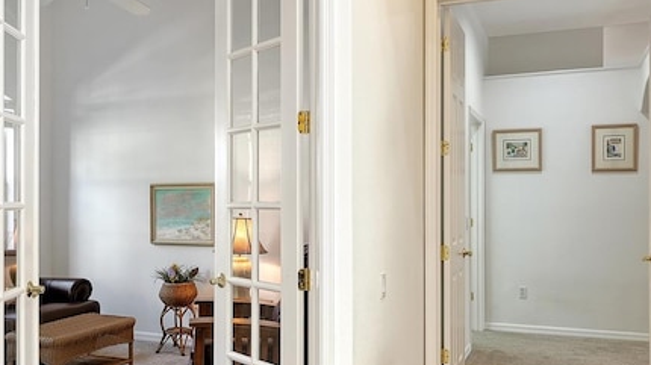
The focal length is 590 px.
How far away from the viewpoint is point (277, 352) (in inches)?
91.0

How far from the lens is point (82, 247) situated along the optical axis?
20.1ft

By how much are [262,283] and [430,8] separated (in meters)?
1.90

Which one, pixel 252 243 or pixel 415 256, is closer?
pixel 252 243

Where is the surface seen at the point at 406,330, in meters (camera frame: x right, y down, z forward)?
(0.41, 0.76, 3.00)

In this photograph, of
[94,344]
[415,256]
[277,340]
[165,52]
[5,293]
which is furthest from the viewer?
[165,52]

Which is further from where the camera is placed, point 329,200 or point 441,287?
point 441,287

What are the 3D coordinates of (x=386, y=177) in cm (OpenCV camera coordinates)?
(28, -2, 270)

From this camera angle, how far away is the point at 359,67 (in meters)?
2.40

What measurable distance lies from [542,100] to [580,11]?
89 centimetres

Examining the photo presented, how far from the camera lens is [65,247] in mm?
6203

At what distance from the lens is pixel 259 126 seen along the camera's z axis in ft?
7.99

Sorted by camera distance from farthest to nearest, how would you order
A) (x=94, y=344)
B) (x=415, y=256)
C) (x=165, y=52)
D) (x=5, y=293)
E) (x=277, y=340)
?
(x=165, y=52)
(x=94, y=344)
(x=415, y=256)
(x=277, y=340)
(x=5, y=293)

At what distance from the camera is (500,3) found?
5.24m

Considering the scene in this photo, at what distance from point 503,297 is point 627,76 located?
243cm

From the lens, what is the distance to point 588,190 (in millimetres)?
5724

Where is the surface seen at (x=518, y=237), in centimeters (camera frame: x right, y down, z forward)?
(194, 55, 594)

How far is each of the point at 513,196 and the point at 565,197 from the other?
483mm

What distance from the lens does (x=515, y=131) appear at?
19.6 feet

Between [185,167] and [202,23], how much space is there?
4.48 feet

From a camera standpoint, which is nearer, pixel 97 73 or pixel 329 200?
pixel 329 200

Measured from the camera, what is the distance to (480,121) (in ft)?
18.9

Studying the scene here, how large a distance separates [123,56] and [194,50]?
82 cm
